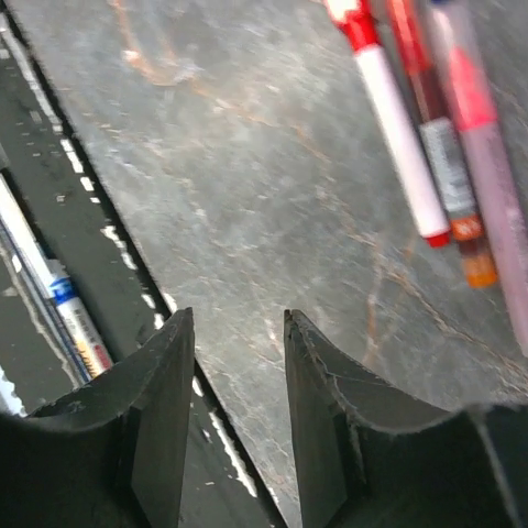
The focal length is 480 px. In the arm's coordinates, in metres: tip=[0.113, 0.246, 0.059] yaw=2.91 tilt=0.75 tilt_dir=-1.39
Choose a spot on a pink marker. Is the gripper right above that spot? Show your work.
Pink marker: at (458, 59)
Where the gripper would land: (285, 281)
Offset right in the image ≈ 0.058 m
Offset up in the image ≈ 0.080 m
Image right, in the arm's axes = (cos(yaw), sin(yaw)) = (cos(2.91), sin(2.91)) = (-0.973, 0.230)
Image up, in the arm's axes = (-sin(yaw), cos(yaw)) = (-0.230, -0.973)
Move = offset right * image right + offset up * image up = 0.058 * (-0.973, 0.230) + 0.080 * (-0.230, -0.973) = (-0.075, -0.065) m
Target = tip + move = (0.113, 0.246) + (-0.075, -0.065) = (0.038, 0.181) m
Distance to move = sqrt((-0.075)^2 + (-0.065)^2) = 0.099 m
Lined up (within 0.02 m)? 0.099 >= 0.02, so no
